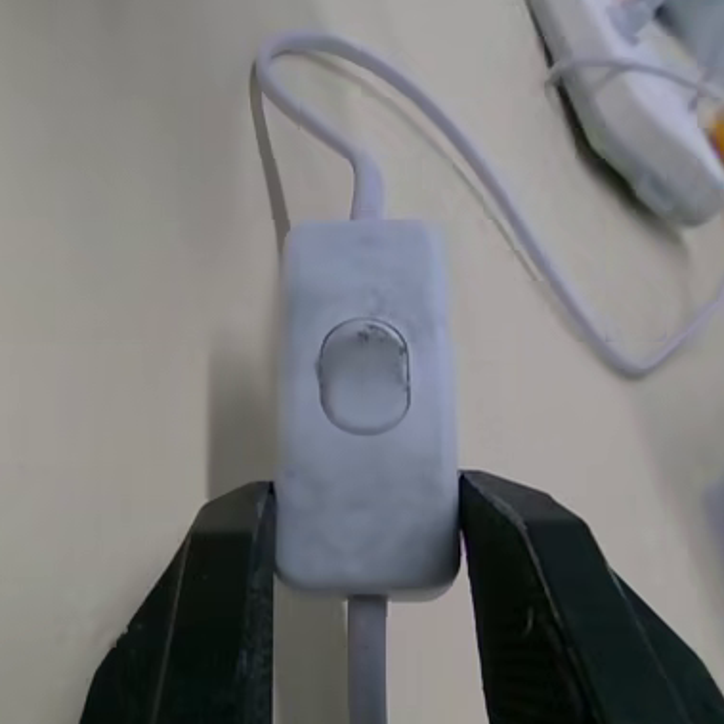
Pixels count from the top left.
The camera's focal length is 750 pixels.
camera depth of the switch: 10 cm.
